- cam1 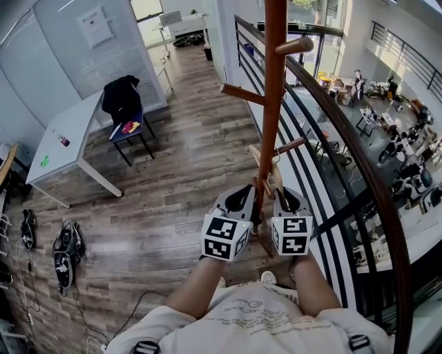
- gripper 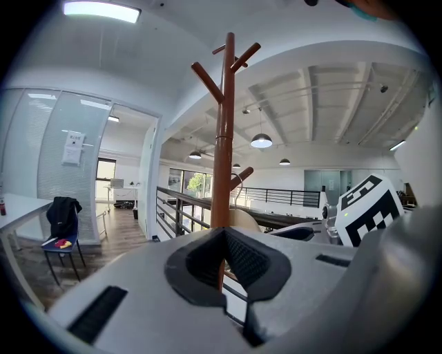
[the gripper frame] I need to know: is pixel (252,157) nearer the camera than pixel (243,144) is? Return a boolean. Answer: False
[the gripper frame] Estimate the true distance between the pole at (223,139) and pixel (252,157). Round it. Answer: 6.3m.
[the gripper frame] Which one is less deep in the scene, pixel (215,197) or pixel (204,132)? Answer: Pixel (215,197).
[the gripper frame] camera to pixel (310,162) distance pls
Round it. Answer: 4.1m.
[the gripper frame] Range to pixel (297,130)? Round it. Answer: 3.5m.
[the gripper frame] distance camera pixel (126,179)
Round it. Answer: 2.8m.
